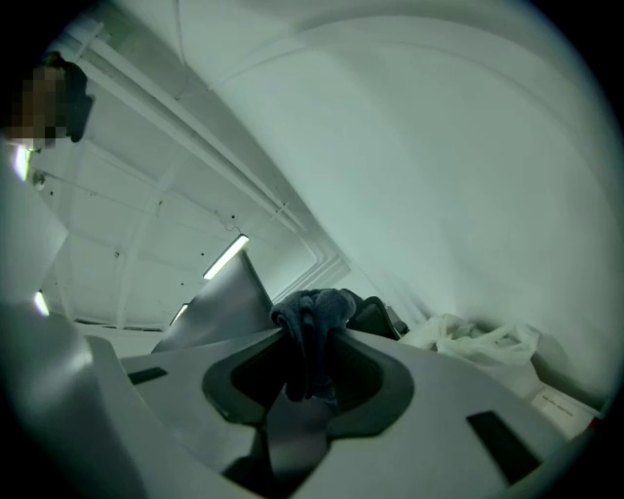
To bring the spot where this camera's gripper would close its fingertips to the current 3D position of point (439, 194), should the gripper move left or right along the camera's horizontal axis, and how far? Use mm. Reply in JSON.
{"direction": "right", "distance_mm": 192}

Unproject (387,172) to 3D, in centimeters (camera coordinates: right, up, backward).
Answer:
(14.4, 15.3, -23.6)

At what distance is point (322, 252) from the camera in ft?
10.094

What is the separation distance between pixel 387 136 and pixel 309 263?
2.986m

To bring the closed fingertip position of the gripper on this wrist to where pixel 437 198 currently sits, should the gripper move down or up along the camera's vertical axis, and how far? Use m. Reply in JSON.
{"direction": "up", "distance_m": 0.137}

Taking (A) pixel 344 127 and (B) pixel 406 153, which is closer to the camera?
(B) pixel 406 153

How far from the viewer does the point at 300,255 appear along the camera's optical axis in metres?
3.232

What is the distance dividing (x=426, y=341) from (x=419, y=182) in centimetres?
29.9

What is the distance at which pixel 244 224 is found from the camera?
2843 millimetres

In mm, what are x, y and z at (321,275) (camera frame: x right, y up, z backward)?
(244, -474, -3328)

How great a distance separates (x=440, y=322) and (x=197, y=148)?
1.950 m

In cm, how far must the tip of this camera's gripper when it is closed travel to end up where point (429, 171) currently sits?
23.9

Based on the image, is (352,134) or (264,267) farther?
(264,267)

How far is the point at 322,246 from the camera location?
3234mm

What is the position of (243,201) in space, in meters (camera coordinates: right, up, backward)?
(-1.228, 0.977, -2.461)

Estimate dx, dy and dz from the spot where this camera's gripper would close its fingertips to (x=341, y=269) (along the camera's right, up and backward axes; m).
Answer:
(0.700, -0.278, -3.106)

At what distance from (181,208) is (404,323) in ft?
10.438

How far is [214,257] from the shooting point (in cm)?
297.3

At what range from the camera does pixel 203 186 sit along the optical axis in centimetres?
182.7

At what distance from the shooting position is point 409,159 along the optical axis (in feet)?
0.548

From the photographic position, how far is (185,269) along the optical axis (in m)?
2.655

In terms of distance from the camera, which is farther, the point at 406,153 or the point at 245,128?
the point at 245,128

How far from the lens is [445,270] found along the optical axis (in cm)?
27.3

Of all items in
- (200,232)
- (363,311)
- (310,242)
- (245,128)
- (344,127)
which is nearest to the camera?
(344,127)

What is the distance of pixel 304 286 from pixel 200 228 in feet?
8.134

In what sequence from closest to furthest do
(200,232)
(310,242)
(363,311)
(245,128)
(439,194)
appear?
(439,194) < (363,311) < (245,128) < (200,232) < (310,242)

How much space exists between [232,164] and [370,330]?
2.143 metres
